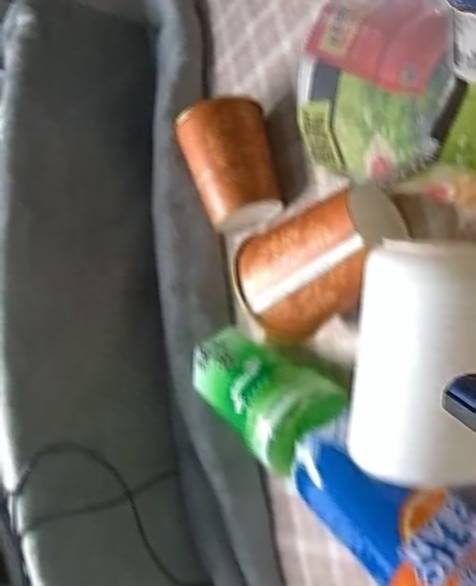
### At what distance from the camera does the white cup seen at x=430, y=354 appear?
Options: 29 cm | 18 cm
18 cm

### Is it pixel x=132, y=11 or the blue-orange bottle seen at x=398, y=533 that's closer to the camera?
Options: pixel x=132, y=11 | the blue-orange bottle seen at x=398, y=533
the blue-orange bottle seen at x=398, y=533

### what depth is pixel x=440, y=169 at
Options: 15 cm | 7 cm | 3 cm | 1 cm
15 cm

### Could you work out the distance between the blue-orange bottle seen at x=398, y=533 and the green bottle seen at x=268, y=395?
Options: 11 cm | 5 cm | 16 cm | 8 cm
11 cm

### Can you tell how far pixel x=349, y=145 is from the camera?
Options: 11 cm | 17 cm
17 cm

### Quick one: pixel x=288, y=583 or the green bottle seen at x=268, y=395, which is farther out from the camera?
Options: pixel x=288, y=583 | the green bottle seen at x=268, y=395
pixel x=288, y=583

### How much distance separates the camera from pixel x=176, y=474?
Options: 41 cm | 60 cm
41 cm

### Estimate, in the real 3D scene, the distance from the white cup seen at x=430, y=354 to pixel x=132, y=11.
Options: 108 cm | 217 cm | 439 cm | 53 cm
53 cm

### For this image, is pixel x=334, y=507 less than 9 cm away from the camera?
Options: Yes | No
No

